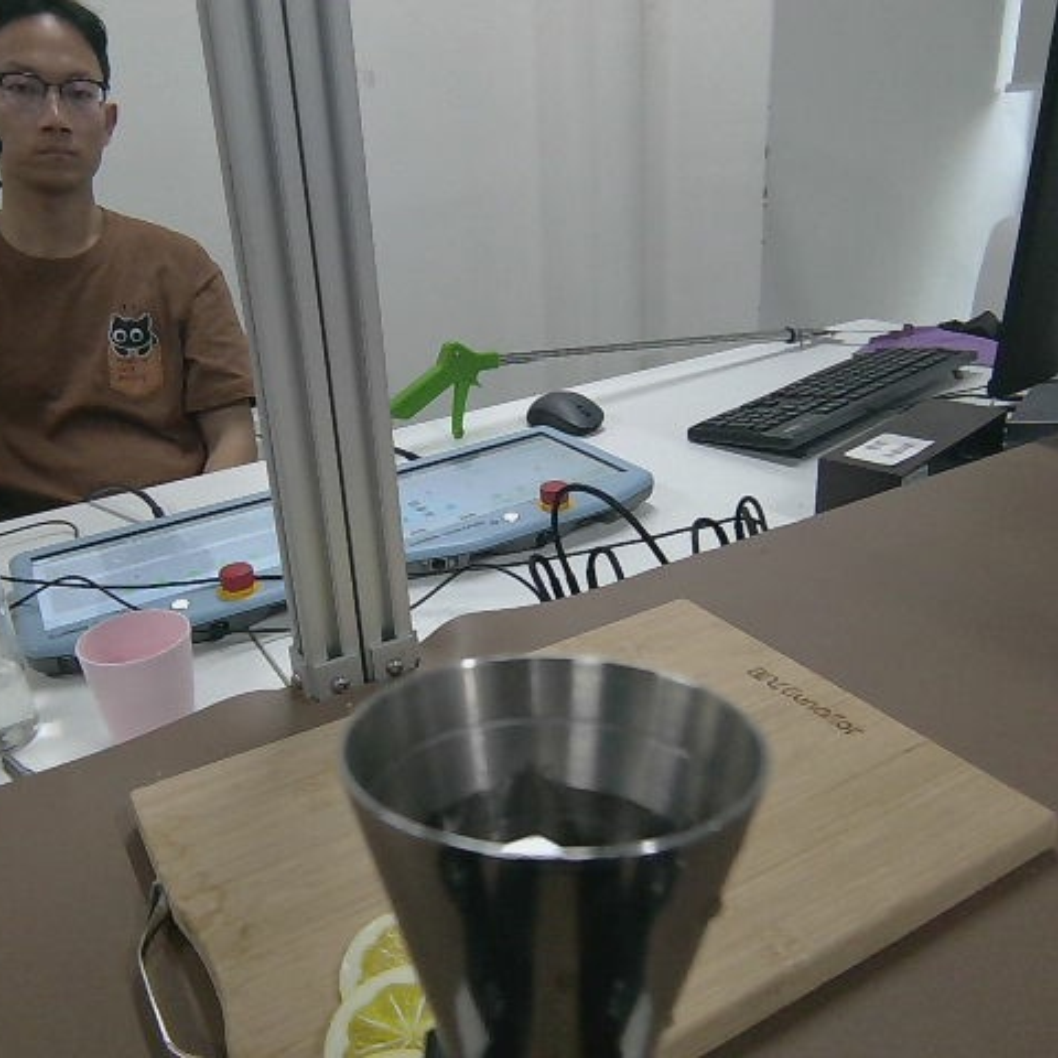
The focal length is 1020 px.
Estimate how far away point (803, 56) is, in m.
2.180
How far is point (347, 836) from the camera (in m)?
0.437
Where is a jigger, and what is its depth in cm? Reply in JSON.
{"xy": [556, 805], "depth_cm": 22.2}
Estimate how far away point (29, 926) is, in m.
0.426
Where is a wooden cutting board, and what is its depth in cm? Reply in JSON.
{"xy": [873, 832], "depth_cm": 41.8}
